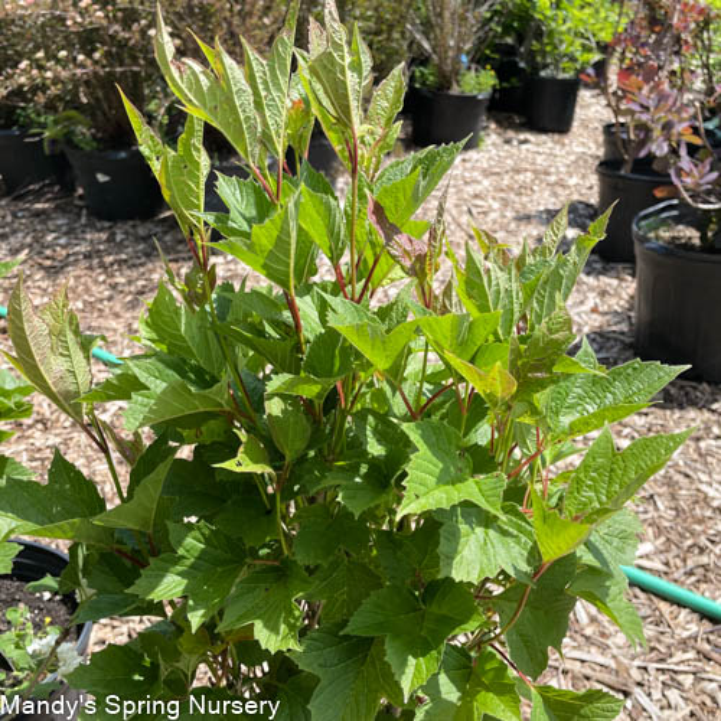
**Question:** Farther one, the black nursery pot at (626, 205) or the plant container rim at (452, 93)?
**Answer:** plant container rim

